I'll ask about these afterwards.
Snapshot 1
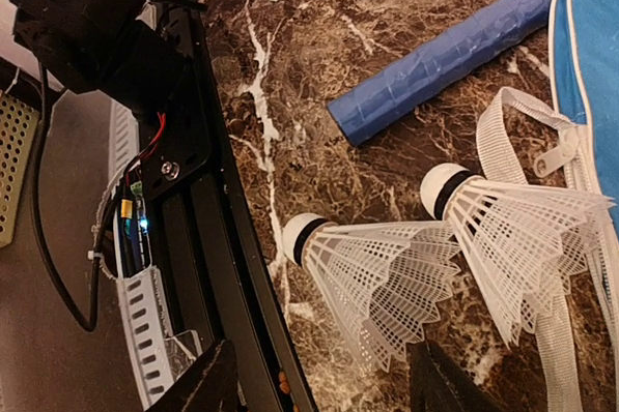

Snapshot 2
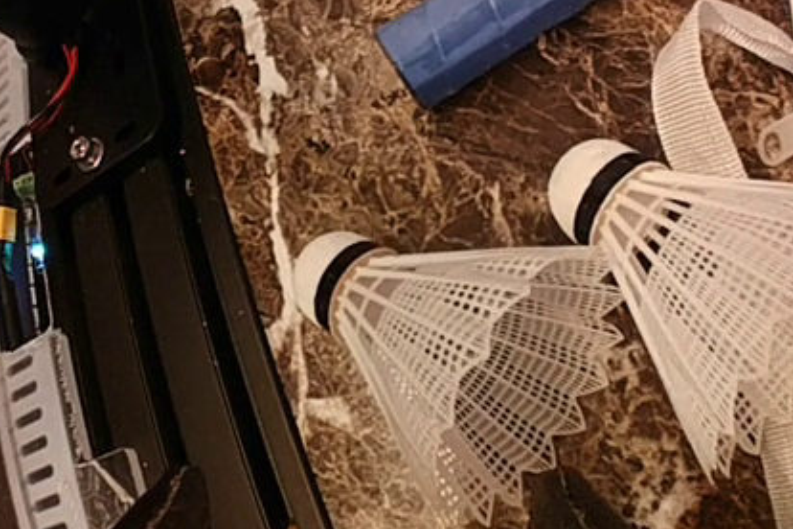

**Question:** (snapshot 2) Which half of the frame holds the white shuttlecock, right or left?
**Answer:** right

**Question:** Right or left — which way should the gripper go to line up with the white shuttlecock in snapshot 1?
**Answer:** right

